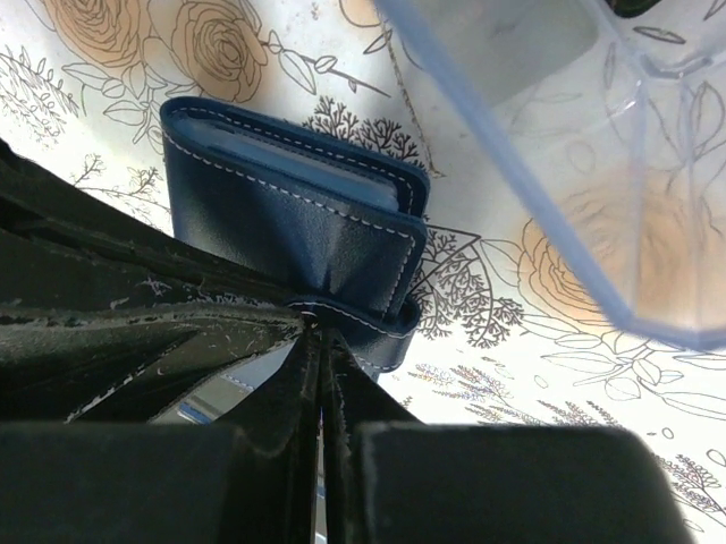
What's the 3D distance the point at (642, 426) to the point at (167, 244) (inches)? Leave out the unit.
Answer:
5.4
Say the depth of the point at (167, 244). Measure in inches. Leave out the unit.
Answer:
4.3
How far off is the point at (119, 101) from whoever took this picture (inches)? Leave out the unit.
Answer:
5.7
I'd like the distance from the camera to the point at (276, 418). Measure in inches. Leave out the unit.
Answer:
3.1
More than 3 inches between the camera and the point at (422, 433)? (yes/no)
Answer:
No.
depth of the point at (271, 288)
Measure in inches. Leave out the unit.
Answer:
5.2
